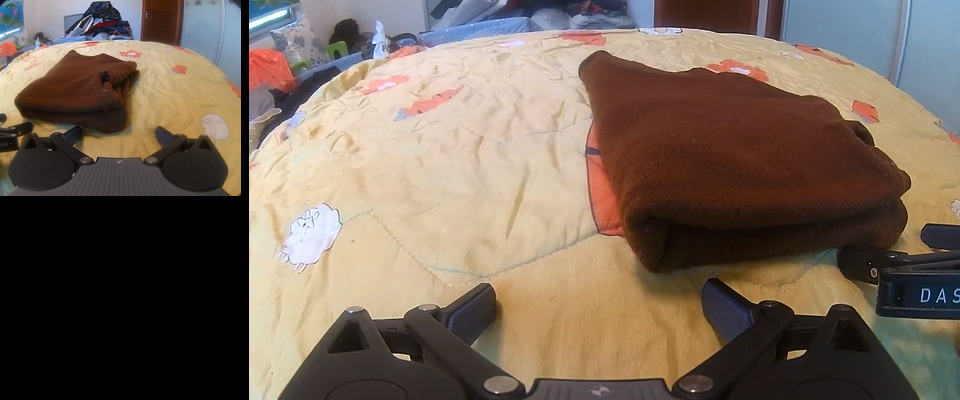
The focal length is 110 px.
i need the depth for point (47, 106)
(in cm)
13.1 cm, roughly.

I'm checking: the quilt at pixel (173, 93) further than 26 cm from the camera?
No

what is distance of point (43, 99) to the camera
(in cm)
Point (43, 99) sits about 13.9 cm away.

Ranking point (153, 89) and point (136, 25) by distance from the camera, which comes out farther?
Point (136, 25), by depth.

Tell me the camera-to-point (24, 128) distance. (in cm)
Point (24, 128) sits about 12.3 cm away.

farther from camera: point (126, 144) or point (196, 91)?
Point (196, 91), I'd say.

